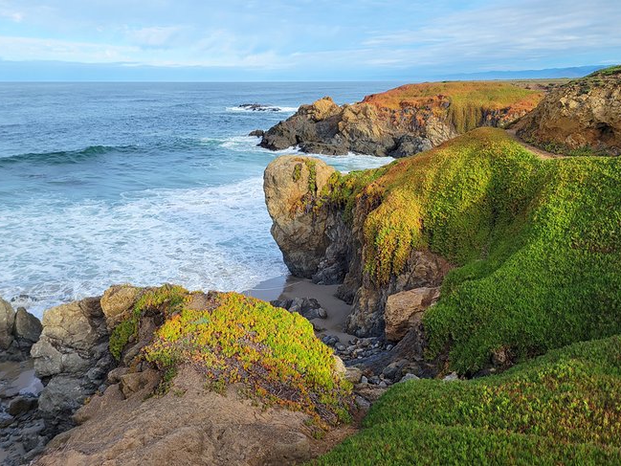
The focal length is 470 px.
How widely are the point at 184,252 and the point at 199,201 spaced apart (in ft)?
39.8

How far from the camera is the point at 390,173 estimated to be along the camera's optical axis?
21979 millimetres

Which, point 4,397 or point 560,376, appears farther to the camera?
point 4,397

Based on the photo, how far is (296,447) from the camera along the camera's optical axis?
834 cm

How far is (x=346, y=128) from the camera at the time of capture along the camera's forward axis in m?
65.9

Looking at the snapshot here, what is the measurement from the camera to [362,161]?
58.2 m

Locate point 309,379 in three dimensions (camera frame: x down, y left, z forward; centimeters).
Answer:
(330, 2, 1050)

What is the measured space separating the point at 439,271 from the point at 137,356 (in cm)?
1084

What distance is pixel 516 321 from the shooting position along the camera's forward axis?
40.0ft

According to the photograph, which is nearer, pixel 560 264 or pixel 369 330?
pixel 560 264

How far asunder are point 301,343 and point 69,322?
9.11 meters

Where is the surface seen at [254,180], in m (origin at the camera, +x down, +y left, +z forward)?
(-5.35, 5.71, 47.46)

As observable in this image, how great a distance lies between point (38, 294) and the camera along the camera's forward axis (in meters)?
22.8

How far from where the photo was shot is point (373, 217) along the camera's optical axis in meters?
18.9

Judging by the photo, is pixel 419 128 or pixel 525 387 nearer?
pixel 525 387

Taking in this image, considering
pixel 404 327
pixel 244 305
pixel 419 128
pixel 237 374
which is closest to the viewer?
pixel 237 374

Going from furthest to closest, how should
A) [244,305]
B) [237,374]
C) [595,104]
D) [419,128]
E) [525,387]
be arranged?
[419,128] > [595,104] > [244,305] > [237,374] > [525,387]

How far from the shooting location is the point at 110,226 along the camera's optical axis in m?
32.7

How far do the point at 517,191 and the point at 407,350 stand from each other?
7532mm

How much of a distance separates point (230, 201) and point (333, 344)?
80.5 feet

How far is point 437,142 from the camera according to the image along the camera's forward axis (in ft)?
210

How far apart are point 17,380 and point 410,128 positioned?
194 ft

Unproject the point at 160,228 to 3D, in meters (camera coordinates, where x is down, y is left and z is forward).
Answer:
(-0.33, 10.34, 32.40)
